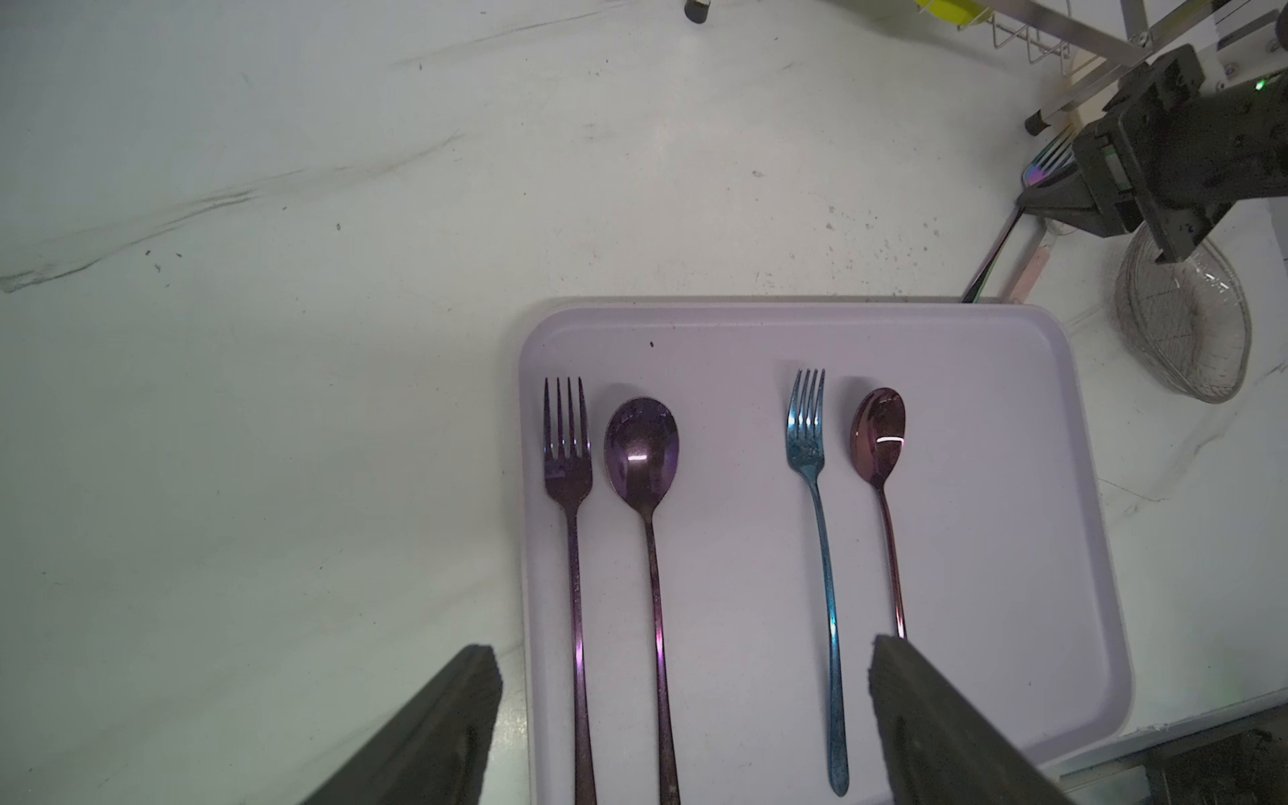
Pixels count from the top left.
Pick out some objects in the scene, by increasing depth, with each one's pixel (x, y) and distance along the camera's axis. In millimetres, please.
- purple fork: [568, 467], 227 mm
- purple spoon: [641, 437], 227 mm
- blue fork: [804, 443], 267 mm
- purple spoon: [879, 424], 268 mm
- light purple tray: [1007, 573], 298 mm

